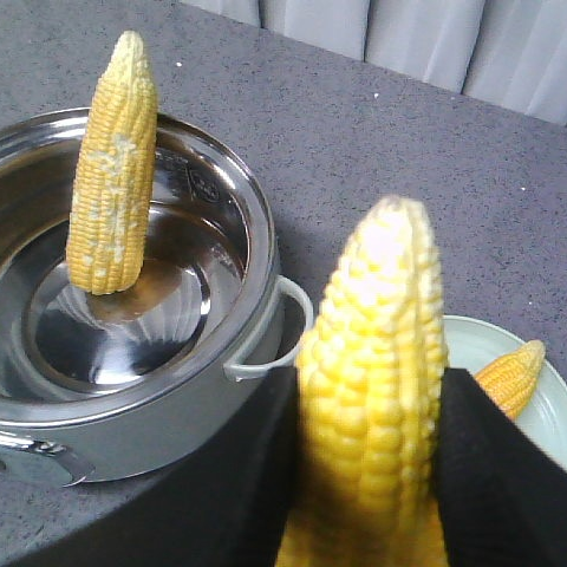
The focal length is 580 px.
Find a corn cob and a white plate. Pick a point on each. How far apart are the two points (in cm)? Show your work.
Corn cob: pixel (117, 150), depth ≈ 38.8 cm
White plate: pixel (551, 419), depth ≈ 44.1 cm
Difference in the image plane ≈ 35.9 cm
Depth difference = 44.1 − 38.8 = 5.3 cm
Distance = √(difference in the image plane² + depth difference²) = √(35.9² + 5.3²) = 36.3 cm
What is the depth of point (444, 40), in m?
0.621
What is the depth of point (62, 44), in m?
0.659
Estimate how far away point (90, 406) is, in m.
0.304
